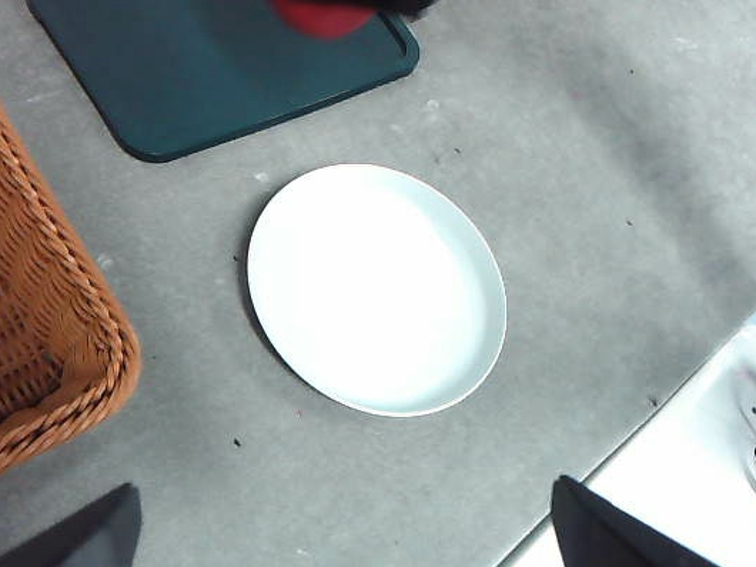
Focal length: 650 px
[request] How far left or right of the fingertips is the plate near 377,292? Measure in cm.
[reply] right: 1.9 cm
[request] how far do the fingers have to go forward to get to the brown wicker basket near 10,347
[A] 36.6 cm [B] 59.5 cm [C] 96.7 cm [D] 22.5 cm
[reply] D
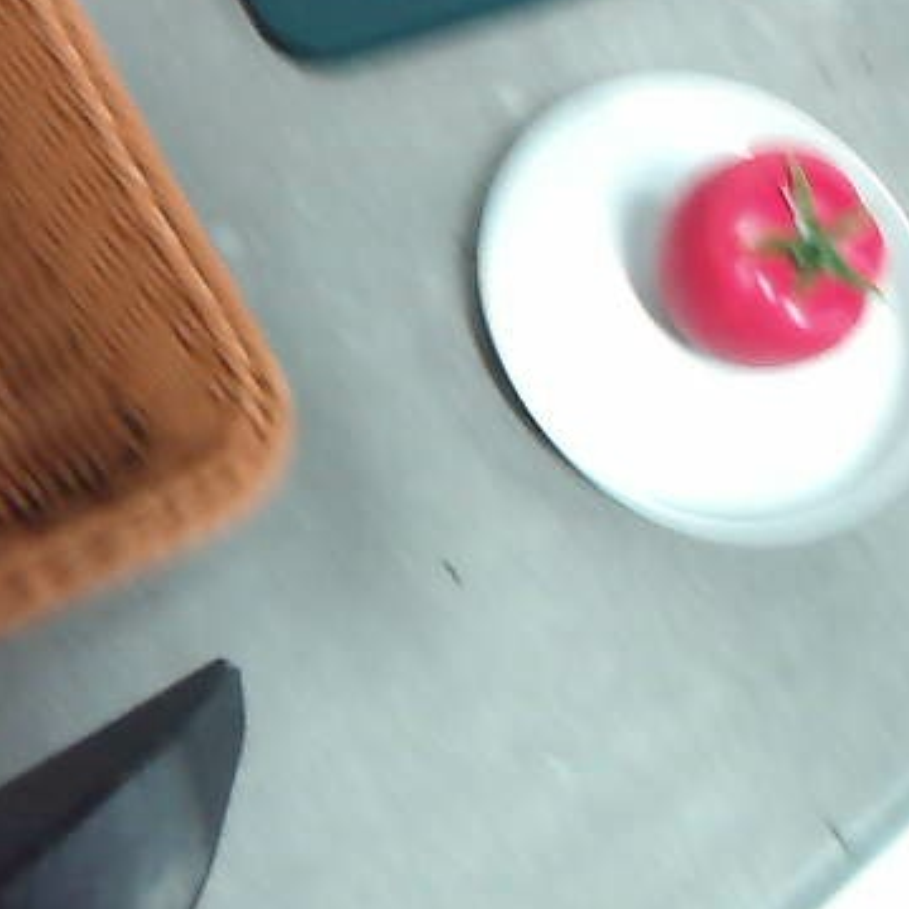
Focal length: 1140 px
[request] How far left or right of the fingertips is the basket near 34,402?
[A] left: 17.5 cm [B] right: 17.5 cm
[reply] A
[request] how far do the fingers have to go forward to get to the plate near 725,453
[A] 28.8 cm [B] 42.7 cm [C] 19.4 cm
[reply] A
